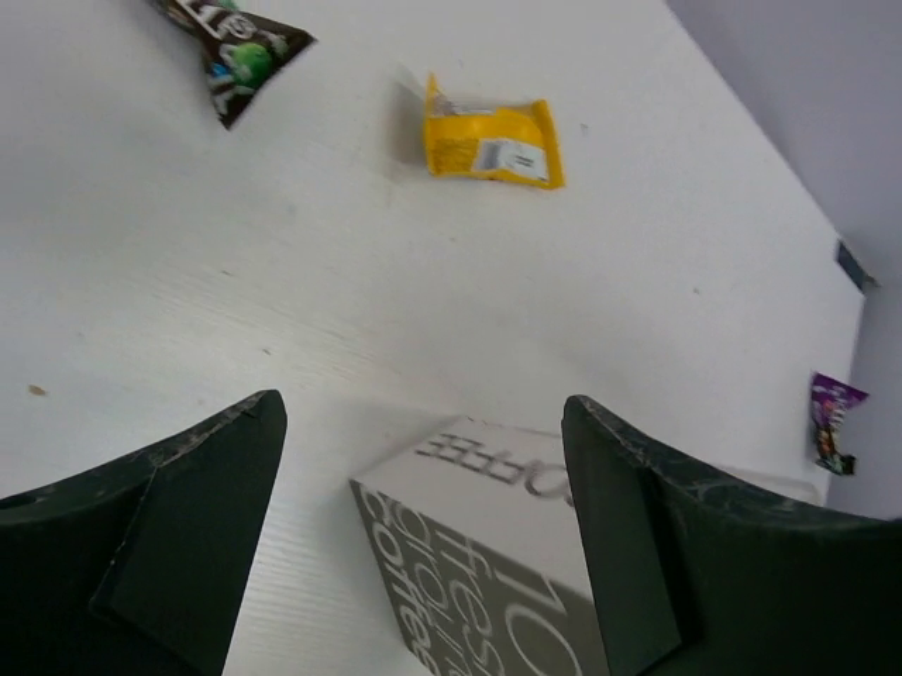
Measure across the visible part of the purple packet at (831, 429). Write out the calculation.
Actual size ≈ 10.8 cm
Endpoints: (825, 468), (840, 382)
Apparent size = √((840 − 825)² + (468 − 382)²) = 87 px
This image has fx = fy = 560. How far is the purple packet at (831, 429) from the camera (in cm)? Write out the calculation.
Depth = focal length × actual size / apparent size = 560 × 10.8 / 87 = 69.5 cm
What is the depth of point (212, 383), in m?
0.293
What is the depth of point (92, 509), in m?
0.071
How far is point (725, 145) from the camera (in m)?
0.568
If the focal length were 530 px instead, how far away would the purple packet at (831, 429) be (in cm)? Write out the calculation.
Depth = focal length × actual size / apparent size = 530 × 10.8 / 87 = 65.8 cm
